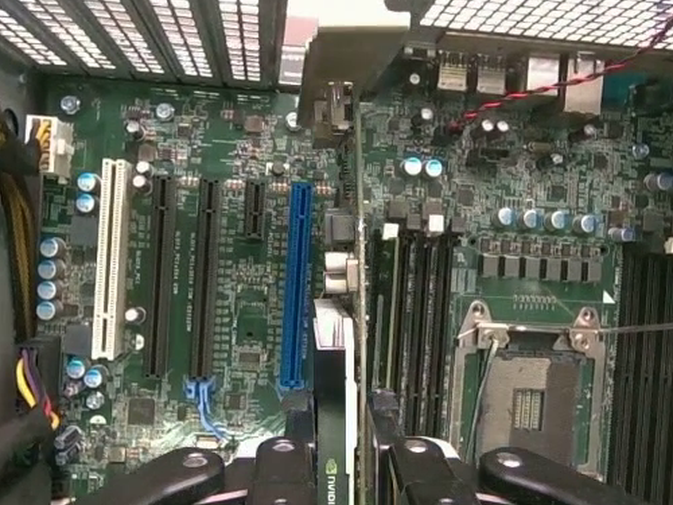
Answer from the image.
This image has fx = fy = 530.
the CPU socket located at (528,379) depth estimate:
25.8 centimeters
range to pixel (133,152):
23.2 centimeters
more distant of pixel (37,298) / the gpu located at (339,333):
Pixel (37,298)
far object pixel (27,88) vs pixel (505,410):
Pixel (505,410)
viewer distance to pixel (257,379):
24.2 centimeters
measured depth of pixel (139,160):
23.2 centimeters
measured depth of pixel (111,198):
22.0 centimeters
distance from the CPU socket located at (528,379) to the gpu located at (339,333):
15.0 centimeters
